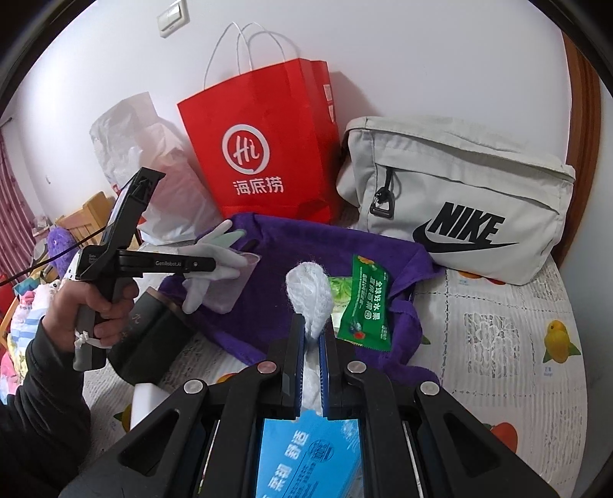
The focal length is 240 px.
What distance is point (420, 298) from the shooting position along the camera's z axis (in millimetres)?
261

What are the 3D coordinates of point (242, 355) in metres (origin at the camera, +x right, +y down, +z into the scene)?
(-0.070, 0.096, 0.218)

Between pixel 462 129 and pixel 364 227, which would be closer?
pixel 462 129

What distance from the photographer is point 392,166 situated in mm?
252

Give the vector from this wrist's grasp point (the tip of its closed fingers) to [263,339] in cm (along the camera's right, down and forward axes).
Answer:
(-5.6, 5.4, 12.6)

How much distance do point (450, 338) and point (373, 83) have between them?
387mm

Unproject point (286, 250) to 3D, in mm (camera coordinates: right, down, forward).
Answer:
(-39, -16, 366)

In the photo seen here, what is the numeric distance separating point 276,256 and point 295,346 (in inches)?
10.98

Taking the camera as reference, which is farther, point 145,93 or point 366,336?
point 145,93

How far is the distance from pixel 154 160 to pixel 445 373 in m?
0.533

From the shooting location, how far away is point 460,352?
0.656ft

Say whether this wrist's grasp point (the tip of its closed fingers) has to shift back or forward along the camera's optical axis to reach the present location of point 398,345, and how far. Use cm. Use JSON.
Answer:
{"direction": "forward", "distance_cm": 6.8}

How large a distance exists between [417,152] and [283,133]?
0.580 ft

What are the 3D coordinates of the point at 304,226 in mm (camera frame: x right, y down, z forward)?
(-11, -52, 356)

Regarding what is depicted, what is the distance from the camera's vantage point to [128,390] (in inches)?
8.53

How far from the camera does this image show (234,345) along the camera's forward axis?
0.726 ft

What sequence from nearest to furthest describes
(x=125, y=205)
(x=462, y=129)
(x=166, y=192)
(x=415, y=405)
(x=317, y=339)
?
1. (x=415, y=405)
2. (x=317, y=339)
3. (x=125, y=205)
4. (x=462, y=129)
5. (x=166, y=192)

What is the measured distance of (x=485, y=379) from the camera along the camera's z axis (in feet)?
0.556

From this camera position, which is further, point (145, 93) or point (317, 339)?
point (145, 93)

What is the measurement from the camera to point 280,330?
0.263 metres

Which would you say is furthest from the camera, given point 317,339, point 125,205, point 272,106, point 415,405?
point 272,106

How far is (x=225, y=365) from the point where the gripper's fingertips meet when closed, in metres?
0.172

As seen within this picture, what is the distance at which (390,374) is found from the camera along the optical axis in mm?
170

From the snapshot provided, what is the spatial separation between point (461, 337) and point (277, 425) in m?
0.206

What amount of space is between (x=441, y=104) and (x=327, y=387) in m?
0.422

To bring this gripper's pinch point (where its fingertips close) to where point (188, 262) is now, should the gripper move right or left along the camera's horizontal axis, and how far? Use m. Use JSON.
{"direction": "left", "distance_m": 0.126}

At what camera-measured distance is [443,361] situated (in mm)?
199
